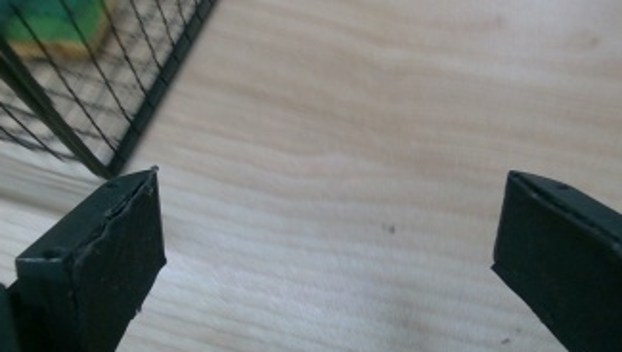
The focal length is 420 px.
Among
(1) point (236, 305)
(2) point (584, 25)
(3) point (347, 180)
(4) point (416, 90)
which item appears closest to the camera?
(1) point (236, 305)

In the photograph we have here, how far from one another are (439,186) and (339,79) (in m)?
0.062

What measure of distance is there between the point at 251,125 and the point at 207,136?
18 mm

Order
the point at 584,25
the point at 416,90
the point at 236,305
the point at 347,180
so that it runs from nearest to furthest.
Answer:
1. the point at 236,305
2. the point at 347,180
3. the point at 416,90
4. the point at 584,25

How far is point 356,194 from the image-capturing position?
0.157 metres

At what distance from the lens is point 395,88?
18.0 cm

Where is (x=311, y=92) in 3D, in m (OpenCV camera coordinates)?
(0.000, -0.036, 0.177)

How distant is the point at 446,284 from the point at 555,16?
14.9 cm

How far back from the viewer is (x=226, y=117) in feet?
0.556

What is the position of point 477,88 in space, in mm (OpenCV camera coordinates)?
(72, -38, 182)

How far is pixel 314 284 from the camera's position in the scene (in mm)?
141

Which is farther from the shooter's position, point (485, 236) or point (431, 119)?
point (431, 119)

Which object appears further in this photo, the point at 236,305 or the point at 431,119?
the point at 431,119

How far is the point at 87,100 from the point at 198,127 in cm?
5.0

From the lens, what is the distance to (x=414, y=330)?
5.35 inches

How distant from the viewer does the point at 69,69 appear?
17.6 cm

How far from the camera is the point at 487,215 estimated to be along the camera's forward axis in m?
0.155

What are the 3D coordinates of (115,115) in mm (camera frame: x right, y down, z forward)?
(-81, -25, 167)

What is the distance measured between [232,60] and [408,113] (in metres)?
0.081

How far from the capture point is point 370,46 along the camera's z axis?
0.190 metres

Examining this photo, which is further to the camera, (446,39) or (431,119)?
(446,39)

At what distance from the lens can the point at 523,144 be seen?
0.170m
